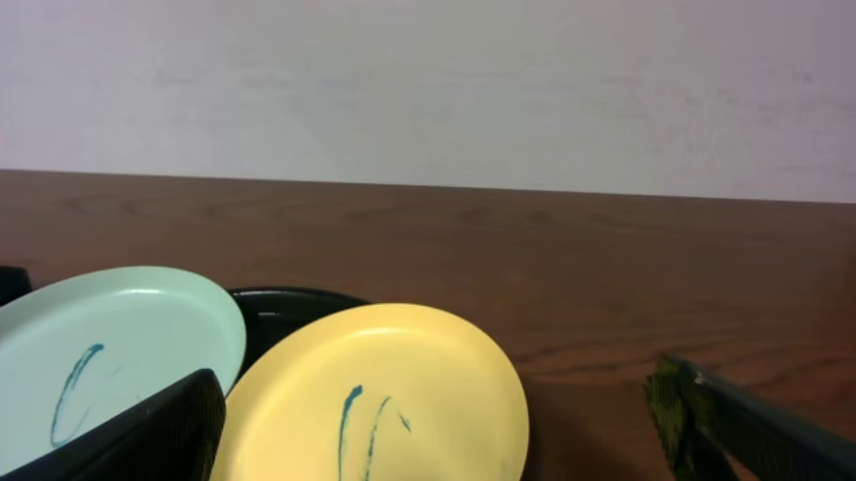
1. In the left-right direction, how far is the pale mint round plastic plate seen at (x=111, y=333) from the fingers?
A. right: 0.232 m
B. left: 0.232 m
B
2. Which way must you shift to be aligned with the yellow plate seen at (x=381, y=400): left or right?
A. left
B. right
A
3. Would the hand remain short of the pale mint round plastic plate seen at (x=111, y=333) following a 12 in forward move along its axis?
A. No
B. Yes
A
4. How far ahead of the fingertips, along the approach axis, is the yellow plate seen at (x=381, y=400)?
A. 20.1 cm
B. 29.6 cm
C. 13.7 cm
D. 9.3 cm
C
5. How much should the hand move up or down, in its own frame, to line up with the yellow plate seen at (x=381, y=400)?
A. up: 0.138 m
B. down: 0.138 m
B
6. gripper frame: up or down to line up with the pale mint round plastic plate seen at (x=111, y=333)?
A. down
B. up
A
